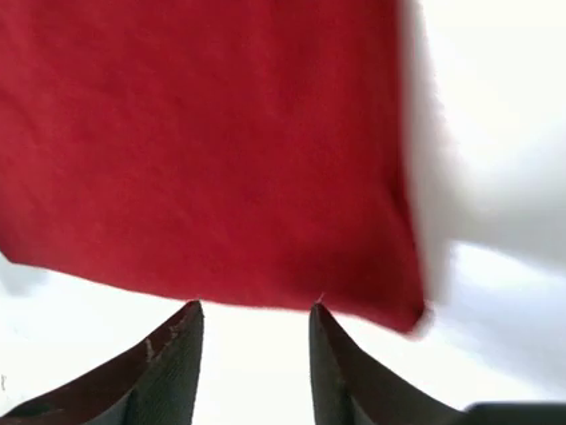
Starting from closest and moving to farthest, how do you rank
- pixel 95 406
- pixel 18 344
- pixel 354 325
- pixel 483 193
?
pixel 95 406, pixel 483 193, pixel 354 325, pixel 18 344

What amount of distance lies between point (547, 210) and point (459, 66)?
0.145 feet

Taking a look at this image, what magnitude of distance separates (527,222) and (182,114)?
112mm

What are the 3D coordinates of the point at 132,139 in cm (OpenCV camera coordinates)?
(-5.4, -2.6, 19.1)

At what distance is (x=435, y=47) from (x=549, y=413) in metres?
0.12

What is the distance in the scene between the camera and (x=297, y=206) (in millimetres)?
167

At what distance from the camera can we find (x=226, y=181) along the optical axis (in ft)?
0.59

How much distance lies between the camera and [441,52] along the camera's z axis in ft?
0.45

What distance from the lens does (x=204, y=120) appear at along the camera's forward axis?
174 millimetres

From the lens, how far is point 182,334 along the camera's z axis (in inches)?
4.77

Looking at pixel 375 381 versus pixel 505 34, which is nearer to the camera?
pixel 375 381

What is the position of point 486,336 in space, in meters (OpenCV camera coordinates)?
(0.064, 0.039, 0.163)

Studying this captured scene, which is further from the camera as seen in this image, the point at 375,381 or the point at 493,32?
the point at 493,32

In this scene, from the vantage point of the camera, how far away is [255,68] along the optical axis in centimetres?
15.6

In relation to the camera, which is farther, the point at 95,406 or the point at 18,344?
the point at 18,344

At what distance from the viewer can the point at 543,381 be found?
15.8 cm

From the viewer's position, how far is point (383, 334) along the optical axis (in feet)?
0.61

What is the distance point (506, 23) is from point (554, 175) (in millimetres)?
40

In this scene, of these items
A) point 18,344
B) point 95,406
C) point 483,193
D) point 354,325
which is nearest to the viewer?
point 95,406

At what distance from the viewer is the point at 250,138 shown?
16.8 centimetres

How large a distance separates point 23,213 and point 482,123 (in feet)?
0.69

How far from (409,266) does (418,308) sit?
0.054ft

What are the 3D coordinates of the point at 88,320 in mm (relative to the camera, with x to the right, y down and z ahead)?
(-114, 63, 301)
